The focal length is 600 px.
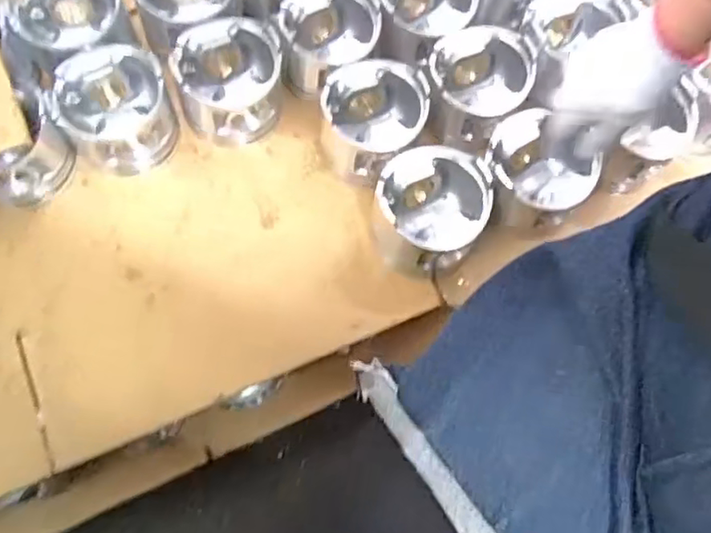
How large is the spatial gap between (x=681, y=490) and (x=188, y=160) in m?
0.57

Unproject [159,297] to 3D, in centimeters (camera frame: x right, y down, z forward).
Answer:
(-20.3, 3.2, 62.1)

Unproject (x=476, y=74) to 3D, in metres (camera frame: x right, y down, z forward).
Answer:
(0.138, -0.220, 0.688)

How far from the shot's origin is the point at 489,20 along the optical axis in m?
0.70

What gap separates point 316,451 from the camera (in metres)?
0.79

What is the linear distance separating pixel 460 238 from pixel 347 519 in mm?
418

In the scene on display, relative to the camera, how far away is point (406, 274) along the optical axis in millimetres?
637

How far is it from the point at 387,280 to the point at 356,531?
0.35 meters

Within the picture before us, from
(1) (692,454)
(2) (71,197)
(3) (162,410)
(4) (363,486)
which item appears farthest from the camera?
(4) (363,486)

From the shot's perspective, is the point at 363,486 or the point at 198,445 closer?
the point at 198,445

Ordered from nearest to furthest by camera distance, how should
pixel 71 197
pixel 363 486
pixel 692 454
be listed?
pixel 692 454 → pixel 71 197 → pixel 363 486

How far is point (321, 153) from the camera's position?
0.68 metres

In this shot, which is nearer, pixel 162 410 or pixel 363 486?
pixel 162 410

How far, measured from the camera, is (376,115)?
0.68m

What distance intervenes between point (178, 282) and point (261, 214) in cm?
11.4

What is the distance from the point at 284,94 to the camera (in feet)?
2.19

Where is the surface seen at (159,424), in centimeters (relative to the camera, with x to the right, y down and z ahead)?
(-18.7, 15.0, 57.2)

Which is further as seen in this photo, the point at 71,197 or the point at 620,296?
the point at 71,197

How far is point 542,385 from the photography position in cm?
32.4

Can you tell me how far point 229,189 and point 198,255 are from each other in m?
0.09

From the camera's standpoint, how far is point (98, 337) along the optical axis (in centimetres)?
61.0

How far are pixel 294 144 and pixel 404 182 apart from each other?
15.0cm

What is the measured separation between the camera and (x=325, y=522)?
0.77m
